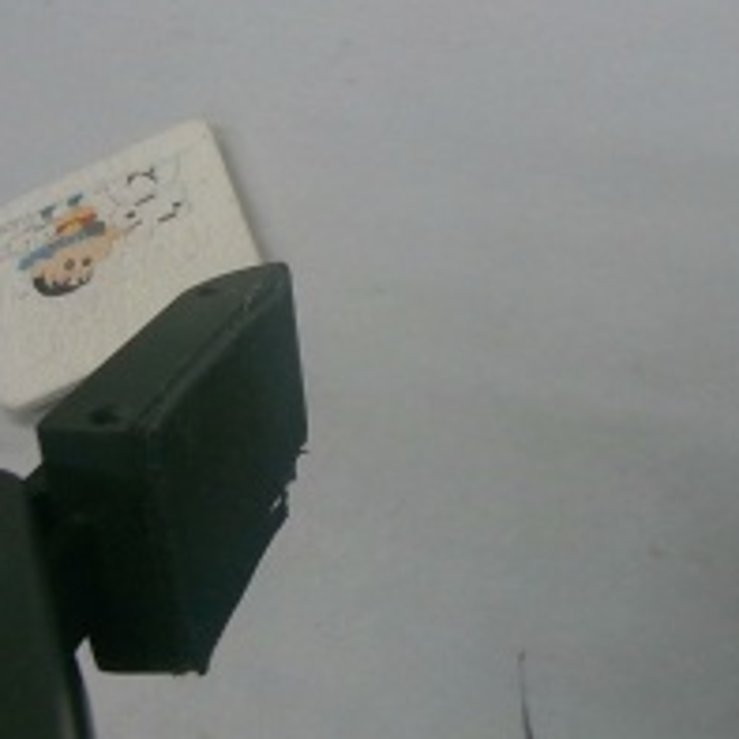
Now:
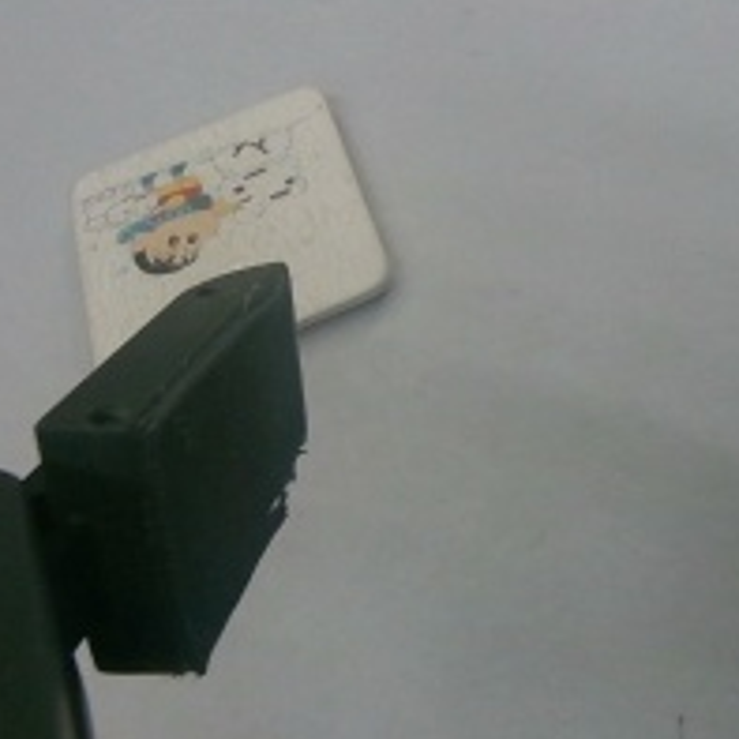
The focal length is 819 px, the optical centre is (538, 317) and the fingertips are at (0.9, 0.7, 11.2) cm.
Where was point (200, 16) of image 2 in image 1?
[99, 61]
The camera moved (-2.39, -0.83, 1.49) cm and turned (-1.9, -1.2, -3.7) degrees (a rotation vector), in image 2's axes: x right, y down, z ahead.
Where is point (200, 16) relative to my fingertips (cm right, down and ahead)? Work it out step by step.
In image 1: (99, 61)
Lens distortion: small
With the camera's turn undone = (99, 61) rotated by (1.9, 1.2, 3.7) degrees = (134, 6)
Shift in x = 134 - 200 = -66 px
Pixels from centre = 134 - 538 = -404 px
Depth = (focal length × move right - pixels from centre × move ahead) / shift = (819 × (-2.39) - (-404) × 1.49) / (-66) = (-1957.41 - (-601.96)) / (-66) = -1355.45 / (-66) = 20.5 cm
Right of the camera = (x - centre x) × depth / focal length = (200 - 538) × 20.5 / 819 = -8.5 cm
Down from the camera = (y - centre y) × depth / focal length = (16 - 317) × 20.5 / 819 = -7.5 cm
Offset = (right, down, depth) - fingertips = (-8.5, -7.5, 20.5) - (0.9, 0.7, 11.2) = (-9.4, -8.2, 9.3) cm
Between the fingers? no
